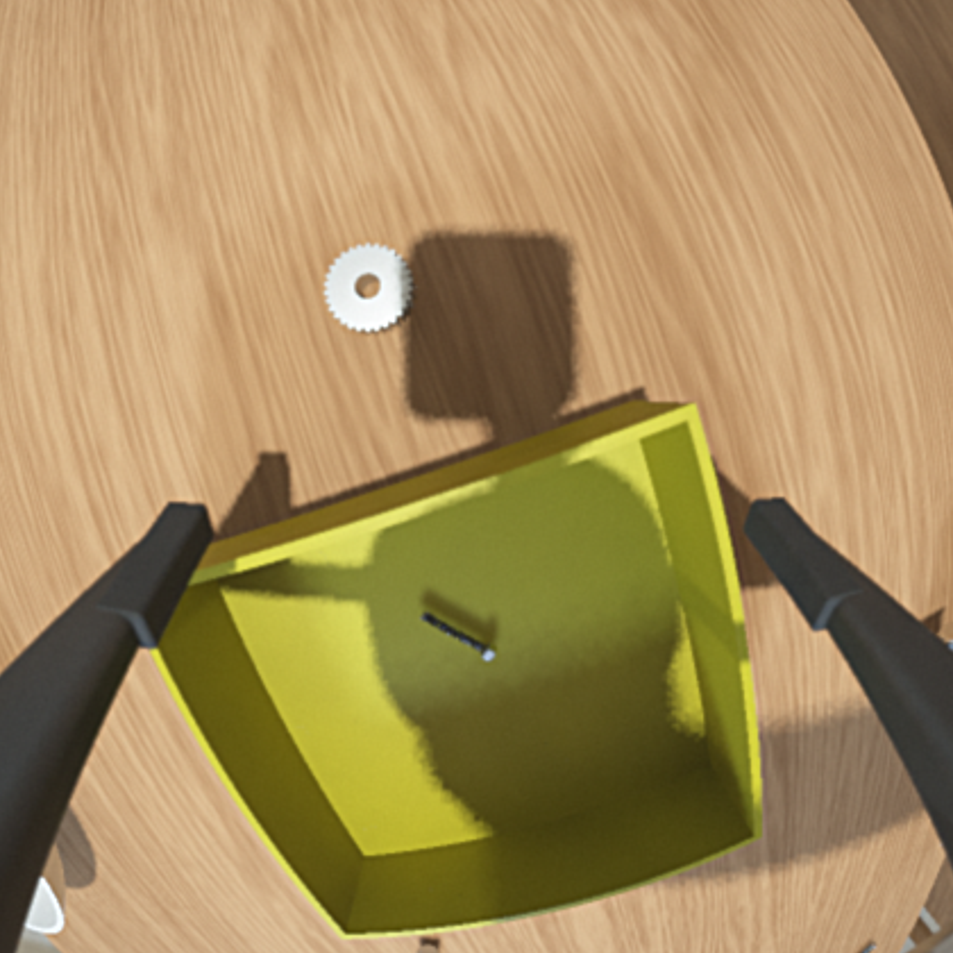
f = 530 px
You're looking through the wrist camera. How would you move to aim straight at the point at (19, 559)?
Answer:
173 millimeters to the left; 57 millimeters down
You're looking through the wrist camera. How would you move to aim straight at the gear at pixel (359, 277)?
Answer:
30 millimeters to the left; 35 millimeters up
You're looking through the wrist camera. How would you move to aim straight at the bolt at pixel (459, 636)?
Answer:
4 millimeters to the left; 56 millimeters down
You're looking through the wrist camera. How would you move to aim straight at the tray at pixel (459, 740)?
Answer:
3 millimeters to the left; 94 millimeters down
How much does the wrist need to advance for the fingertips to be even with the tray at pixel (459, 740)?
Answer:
10 millimeters
